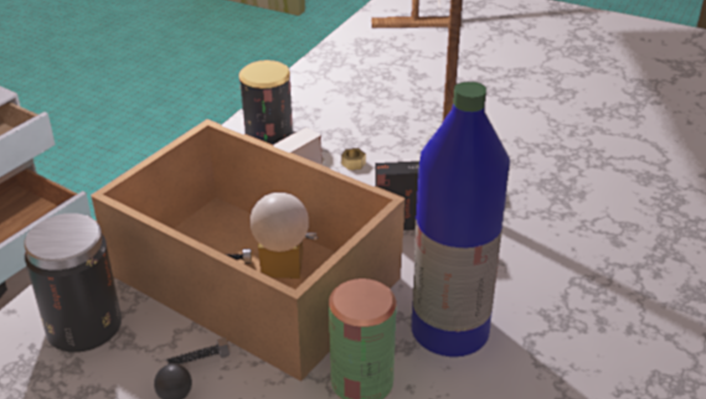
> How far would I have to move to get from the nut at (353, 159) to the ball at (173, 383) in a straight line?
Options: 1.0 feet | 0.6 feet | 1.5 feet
1.5 feet
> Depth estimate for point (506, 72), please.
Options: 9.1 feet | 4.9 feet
4.9 feet
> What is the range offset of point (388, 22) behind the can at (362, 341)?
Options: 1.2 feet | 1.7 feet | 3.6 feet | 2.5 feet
2.5 feet
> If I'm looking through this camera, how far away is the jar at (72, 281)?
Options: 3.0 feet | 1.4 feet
3.0 feet
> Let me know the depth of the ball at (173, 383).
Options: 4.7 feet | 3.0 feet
3.0 feet
